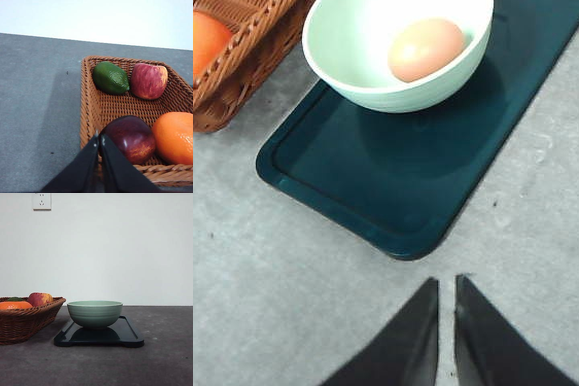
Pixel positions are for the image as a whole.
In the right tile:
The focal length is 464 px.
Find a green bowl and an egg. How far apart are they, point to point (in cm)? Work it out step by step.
Green bowl: at (356, 28), depth ≈ 35.0 cm
Egg: at (425, 49), depth ≈ 32.0 cm
Offset across the image ≈ 5.8 cm
Depth offset = 35.0 − 32.0 = 3.0 cm
Total distance = √(offset across the image² + depth offset²) = √(5.8² + 3.0²) = 6.5 cm
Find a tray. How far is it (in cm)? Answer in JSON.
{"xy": [416, 181], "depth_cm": 31.9}
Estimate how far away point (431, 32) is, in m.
0.324
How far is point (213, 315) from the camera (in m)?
0.307
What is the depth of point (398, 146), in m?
0.337
